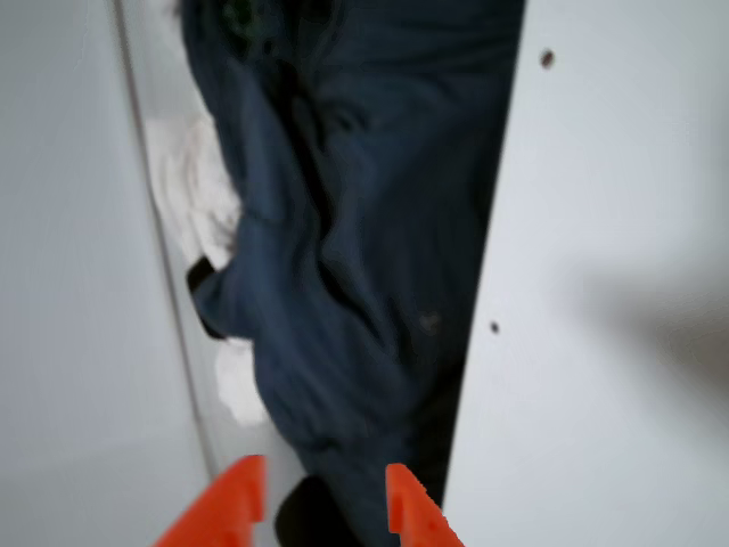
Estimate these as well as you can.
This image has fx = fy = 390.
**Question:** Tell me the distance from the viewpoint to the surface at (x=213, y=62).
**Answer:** Approximately 0.664 meters.

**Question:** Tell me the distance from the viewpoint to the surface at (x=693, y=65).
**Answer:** Approximately 0.146 meters.

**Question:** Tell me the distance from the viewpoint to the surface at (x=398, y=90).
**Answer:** Approximately 0.330 meters.

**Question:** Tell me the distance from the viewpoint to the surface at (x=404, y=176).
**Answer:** Approximately 0.349 meters.

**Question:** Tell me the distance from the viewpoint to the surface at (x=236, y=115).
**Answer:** Approximately 0.643 meters.

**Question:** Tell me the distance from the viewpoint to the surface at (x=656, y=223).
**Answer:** Approximately 0.168 meters.

